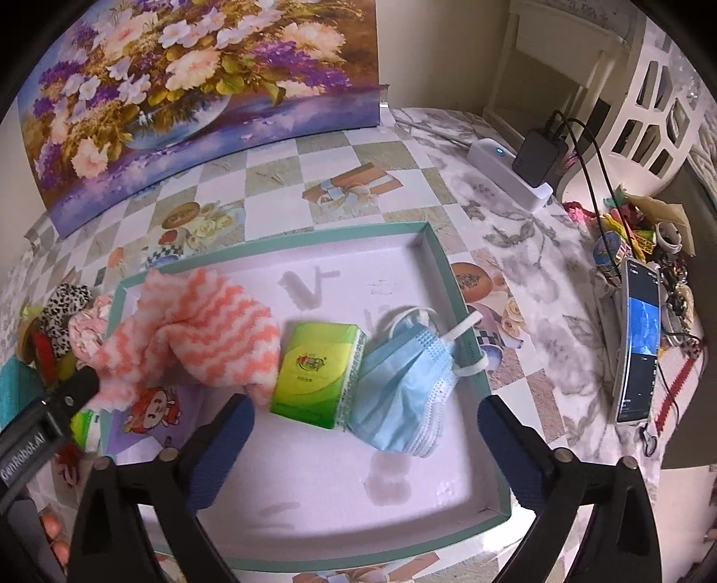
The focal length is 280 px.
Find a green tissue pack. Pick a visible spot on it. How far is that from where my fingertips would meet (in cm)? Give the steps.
Where the fingertips would meet: pixel (365, 392), depth ~ 12.9 cm
Green tissue pack: pixel (316, 375), depth ~ 15.6 cm
Ahead = object depth - fingertip depth = 15.6 - 12.9 = 2.7 cm
Right of the fingertips ~ -2.8 cm
Down from the fingertips ~ -0.2 cm
Total distance = sqrt(ahead**2 + right**2 + down**2) = sqrt(2.7**2 + (-2.8)**2 + (-0.2)**2) = 3.9 cm
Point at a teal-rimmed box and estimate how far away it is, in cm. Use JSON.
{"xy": [442, 256], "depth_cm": 20.2}
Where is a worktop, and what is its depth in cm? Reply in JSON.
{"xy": [403, 153], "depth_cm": 29.6}
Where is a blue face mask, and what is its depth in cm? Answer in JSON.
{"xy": [403, 390], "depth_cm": 16.2}
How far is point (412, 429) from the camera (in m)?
0.15
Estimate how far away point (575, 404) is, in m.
0.18
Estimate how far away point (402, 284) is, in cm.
22.0
